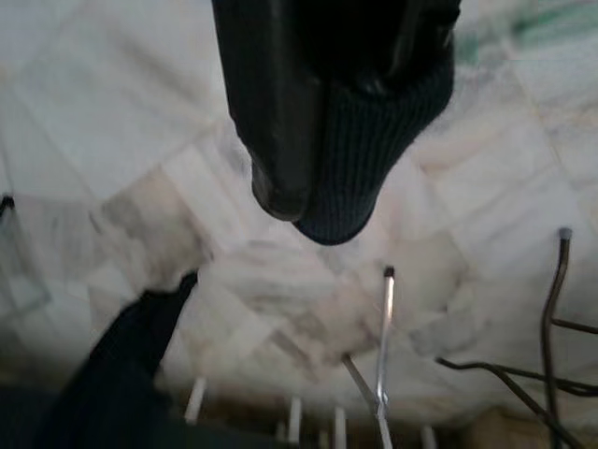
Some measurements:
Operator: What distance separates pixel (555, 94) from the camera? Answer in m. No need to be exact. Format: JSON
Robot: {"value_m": 0.76}
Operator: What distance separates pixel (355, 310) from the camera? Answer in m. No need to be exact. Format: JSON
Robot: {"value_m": 1.18}
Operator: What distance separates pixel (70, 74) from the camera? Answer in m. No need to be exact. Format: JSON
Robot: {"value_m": 0.82}
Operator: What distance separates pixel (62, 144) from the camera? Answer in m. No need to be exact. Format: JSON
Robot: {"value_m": 0.91}
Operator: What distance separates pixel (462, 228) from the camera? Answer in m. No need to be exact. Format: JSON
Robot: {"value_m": 0.96}
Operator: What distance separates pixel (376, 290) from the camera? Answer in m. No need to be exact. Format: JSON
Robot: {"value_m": 1.12}
